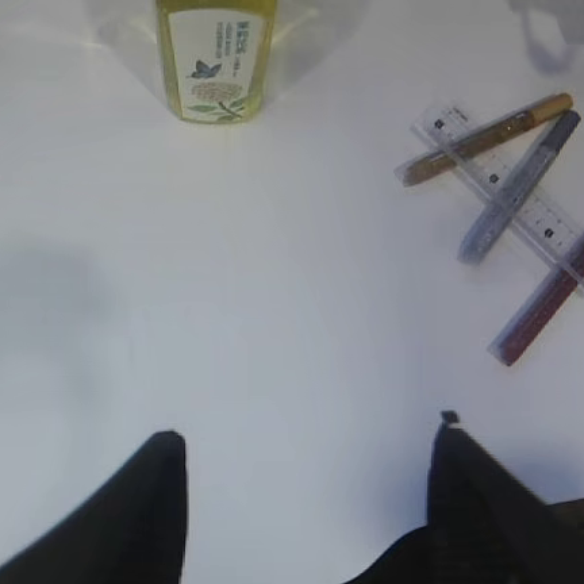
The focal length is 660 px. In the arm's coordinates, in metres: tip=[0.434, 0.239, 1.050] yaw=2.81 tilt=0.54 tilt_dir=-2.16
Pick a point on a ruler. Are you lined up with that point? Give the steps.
Ruler: at (531, 206)
Where the gripper would land: (231, 425)
Offset right in the picture ≈ 0.197 m
Offset up in the picture ≈ 0.146 m
Picture right, in the arm's axes = (cos(yaw), sin(yaw)) = (cos(2.81), sin(2.81)) = (-0.946, 0.326)
Picture up, in the arm's axes = (-sin(yaw), cos(yaw)) = (-0.326, -0.946)
Move = offset right × picture right + offset up × picture up = 0.197 × (-0.946, 0.326) + 0.146 × (-0.326, -0.946) = (-0.234, -0.074) m
Target = tip + move = (0.434, 0.239) + (-0.234, -0.074) = (0.200, 0.165) m
Length of the move = √((-0.234)² + (-0.074)²) = 0.245 m
Lined up (within 0.02 m)? 0.245 ≥ 0.02, so no
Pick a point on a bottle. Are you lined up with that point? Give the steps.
Bottle: at (218, 54)
Where the gripper would land: (231, 425)
Offset right in the picture ≈ -0.015 m
Offset up in the picture ≈ 0.188 m
Picture right, in the arm's axes = (cos(yaw), sin(yaw)) = (cos(2.81), sin(2.81)) = (-0.946, 0.326)
Picture up, in the arm's axes = (-sin(yaw), cos(yaw)) = (-0.326, -0.946)
Move = offset right × picture right + offset up × picture up = -0.015 × (-0.946, 0.326) + 0.188 × (-0.326, -0.946) = (-0.047, -0.183) m
Target = tip + move = (0.434, 0.239) + (-0.047, -0.183) = (0.387, 0.056) m
Length of the move = √((-0.047)² + (-0.183)²) = 0.189 m
Lined up (within 0.02 m)? 0.189 ≥ 0.02, so no
